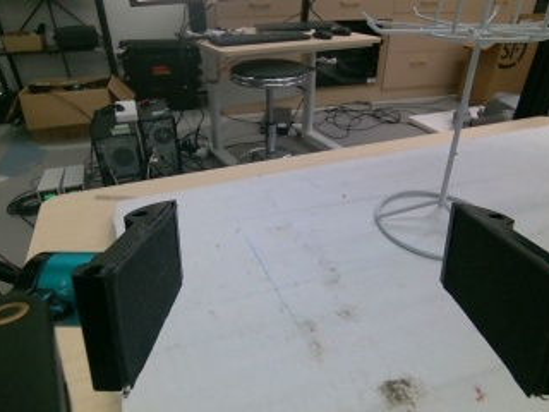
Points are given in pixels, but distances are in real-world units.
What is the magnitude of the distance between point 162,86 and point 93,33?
1.781ft

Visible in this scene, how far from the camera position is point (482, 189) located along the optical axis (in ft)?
1.62

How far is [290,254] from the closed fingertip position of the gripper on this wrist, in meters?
0.27

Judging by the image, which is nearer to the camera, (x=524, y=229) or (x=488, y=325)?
(x=488, y=325)

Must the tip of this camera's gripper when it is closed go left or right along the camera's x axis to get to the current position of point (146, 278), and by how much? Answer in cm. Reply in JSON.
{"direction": "left", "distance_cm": 3.7}

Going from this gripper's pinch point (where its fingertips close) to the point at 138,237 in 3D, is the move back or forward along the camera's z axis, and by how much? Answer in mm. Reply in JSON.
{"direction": "back", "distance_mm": 36}

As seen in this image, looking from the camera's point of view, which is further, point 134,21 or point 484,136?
point 134,21

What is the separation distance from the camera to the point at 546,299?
0.06 meters

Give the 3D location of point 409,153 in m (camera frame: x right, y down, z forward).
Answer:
(0.216, -0.084, 0.595)

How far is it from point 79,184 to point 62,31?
59.96 inches

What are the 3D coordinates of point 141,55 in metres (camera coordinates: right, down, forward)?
(-0.921, -1.039, 2.572)

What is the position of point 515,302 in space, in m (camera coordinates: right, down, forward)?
(0.047, 0.019, 0.072)

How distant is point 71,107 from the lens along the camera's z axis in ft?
7.24

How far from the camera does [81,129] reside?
2.31 m

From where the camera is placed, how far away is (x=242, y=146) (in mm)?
2191

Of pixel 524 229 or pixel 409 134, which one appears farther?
pixel 409 134

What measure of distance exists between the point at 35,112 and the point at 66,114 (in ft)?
0.54

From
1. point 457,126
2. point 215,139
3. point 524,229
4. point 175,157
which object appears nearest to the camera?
point 457,126

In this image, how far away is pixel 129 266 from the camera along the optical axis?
0.07m

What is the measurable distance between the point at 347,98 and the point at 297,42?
4.680ft

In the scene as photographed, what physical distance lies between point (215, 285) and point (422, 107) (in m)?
2.91

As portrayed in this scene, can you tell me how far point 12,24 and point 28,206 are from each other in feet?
5.53

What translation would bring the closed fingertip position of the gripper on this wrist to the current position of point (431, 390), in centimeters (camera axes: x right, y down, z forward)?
(9.8, 12.0, 14.2)

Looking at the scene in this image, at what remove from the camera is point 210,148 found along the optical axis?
2.08 m

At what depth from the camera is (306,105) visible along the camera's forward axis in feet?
7.06

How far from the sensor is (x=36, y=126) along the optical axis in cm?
221.2

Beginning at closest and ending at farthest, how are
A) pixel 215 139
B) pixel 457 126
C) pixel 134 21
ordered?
pixel 457 126
pixel 215 139
pixel 134 21
